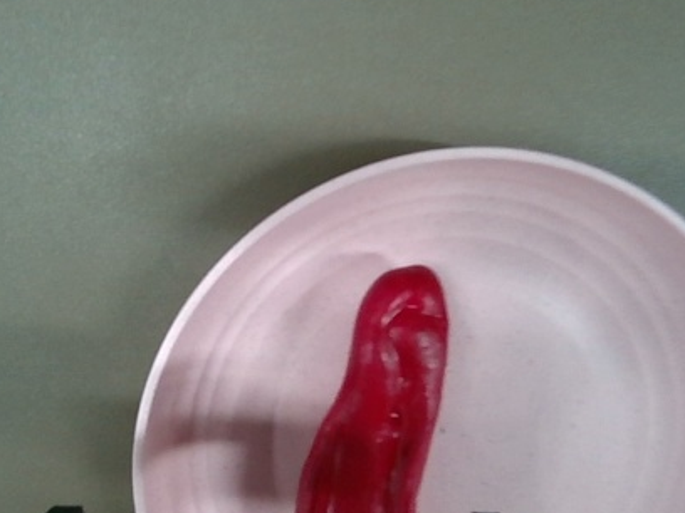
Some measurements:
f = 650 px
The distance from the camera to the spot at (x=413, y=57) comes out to 20 cm.
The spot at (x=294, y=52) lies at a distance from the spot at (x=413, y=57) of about 4 cm.
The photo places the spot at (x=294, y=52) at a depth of 20 cm.
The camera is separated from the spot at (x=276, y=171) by 20 cm.
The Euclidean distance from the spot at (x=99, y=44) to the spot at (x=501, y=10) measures 12 cm.
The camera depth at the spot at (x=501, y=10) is 20 cm.
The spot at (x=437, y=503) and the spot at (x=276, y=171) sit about 12 cm from each other.
